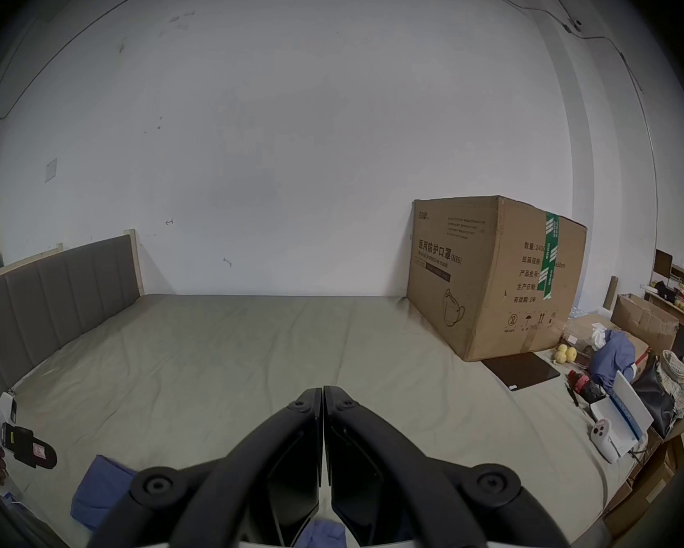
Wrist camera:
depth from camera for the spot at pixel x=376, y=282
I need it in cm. ~119.2 cm
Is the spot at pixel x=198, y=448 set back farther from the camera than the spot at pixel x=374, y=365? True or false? False
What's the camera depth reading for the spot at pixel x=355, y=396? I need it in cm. ~48.8 cm
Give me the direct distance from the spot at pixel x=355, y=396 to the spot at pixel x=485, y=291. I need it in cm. ~45.1 cm
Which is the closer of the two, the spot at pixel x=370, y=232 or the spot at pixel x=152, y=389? The spot at pixel x=152, y=389
